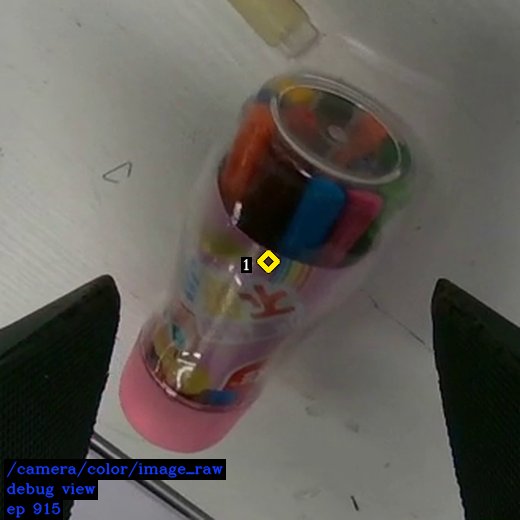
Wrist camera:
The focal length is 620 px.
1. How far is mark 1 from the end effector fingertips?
1.3cm
